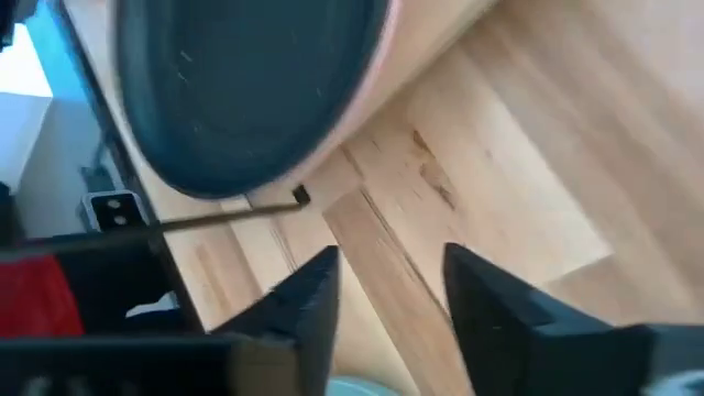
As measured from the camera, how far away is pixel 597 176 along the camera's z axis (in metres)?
0.160

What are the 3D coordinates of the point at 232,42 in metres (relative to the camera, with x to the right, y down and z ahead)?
(-0.071, -0.088, 0.199)

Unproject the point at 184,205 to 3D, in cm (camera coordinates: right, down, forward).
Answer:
(-16.2, 0.5, 32.9)

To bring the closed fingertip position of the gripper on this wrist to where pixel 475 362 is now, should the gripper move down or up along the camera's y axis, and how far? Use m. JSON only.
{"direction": "down", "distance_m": 0.020}

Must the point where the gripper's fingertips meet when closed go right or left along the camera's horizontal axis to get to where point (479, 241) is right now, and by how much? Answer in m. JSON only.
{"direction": "right", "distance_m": 0.053}

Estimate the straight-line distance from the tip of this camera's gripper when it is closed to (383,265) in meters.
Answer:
0.116

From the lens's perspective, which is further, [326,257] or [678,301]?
[678,301]

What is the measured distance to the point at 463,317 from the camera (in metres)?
0.089

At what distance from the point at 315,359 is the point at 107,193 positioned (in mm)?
352

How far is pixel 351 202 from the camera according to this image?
23.1cm

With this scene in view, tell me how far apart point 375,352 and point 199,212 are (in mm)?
196

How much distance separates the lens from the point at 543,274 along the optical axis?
0.575 ft

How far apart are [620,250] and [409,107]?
0.125 meters

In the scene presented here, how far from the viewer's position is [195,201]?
320mm

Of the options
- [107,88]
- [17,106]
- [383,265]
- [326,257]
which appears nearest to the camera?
[326,257]

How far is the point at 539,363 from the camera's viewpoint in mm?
59

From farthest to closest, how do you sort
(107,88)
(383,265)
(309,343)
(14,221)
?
(14,221)
(107,88)
(383,265)
(309,343)

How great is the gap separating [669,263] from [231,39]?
0.239 metres

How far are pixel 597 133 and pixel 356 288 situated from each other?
15.8cm

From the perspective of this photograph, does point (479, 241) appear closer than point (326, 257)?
No

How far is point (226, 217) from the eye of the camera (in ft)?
0.682

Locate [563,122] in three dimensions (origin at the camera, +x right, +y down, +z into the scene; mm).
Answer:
(95, -36, 165)

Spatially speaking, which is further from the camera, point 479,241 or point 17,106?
point 17,106

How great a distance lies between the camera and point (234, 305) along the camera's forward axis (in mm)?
303

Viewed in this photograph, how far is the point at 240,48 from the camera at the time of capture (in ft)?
0.644

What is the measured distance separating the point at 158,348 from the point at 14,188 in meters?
3.785

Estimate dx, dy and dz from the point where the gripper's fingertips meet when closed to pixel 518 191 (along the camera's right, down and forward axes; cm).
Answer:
(6.9, -2.2, 6.9)
